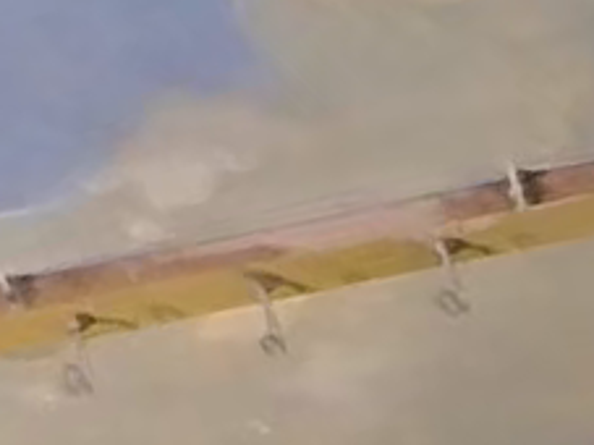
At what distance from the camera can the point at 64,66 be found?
59.4 cm

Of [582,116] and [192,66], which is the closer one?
[192,66]

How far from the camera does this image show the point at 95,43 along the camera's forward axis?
585 millimetres

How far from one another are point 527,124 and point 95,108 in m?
0.188

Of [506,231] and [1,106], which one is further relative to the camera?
[506,231]

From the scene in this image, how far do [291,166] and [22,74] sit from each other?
0.136 m

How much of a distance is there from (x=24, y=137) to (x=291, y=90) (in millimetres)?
111

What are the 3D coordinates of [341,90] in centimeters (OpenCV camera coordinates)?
(1.9, -5.5, 63.1)

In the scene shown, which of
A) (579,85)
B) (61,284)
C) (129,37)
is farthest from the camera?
(61,284)

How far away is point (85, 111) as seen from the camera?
2.020 feet

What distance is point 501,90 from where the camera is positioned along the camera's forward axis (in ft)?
2.099

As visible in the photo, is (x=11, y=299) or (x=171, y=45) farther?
(x=11, y=299)

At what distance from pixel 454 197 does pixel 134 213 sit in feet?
0.479

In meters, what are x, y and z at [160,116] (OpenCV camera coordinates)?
(-0.056, -0.044, 0.630)

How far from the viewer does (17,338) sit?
0.725m

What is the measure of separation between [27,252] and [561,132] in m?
0.247

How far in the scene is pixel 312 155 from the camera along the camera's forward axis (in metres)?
0.669

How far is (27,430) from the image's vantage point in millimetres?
867

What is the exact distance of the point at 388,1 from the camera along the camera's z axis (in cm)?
58.0

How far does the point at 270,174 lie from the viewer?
67.6 cm

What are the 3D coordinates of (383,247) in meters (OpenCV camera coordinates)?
(0.041, 0.012, 0.711)

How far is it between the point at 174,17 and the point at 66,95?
0.061 metres

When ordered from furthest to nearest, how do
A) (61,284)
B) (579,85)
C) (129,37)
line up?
(61,284)
(579,85)
(129,37)
